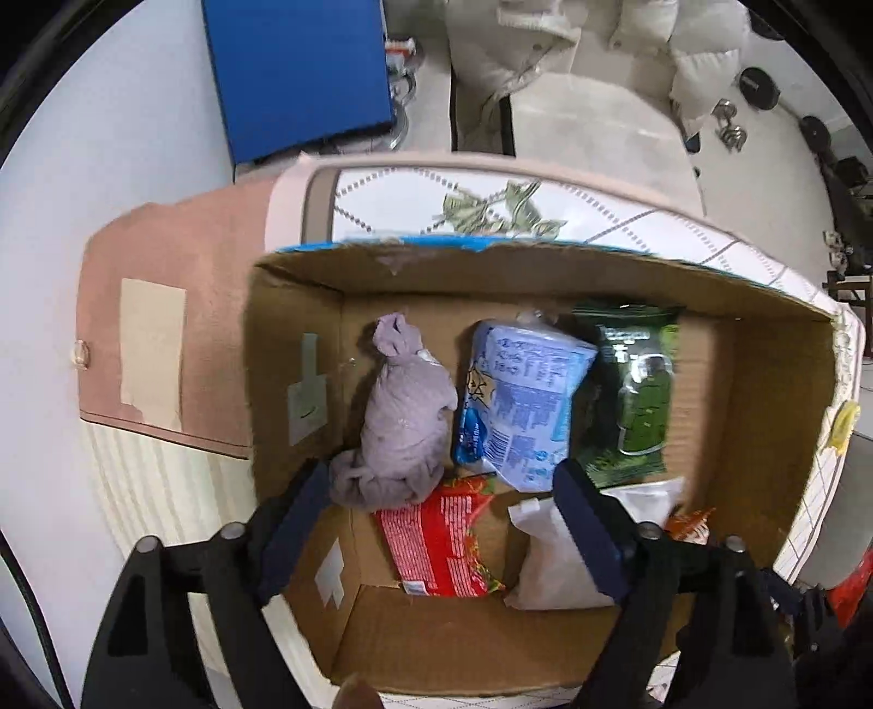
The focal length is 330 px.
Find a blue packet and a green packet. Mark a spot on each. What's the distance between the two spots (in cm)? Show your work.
Blue packet: at (525, 372), depth ≈ 17.1 cm
Green packet: at (620, 419), depth ≈ 16.8 cm
Gap in the image plane ≈ 6.3 cm
Depth gap = 17.1 - 16.8 = 0.3 cm
Total distance = √(gap in the image plane² + depth gap²) = √(6.3² + 0.3²) = 6.3 cm
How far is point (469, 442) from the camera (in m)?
0.201
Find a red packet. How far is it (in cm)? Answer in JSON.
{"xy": [431, 540], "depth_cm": 18.5}
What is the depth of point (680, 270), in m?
0.101
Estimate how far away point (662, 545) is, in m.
0.061
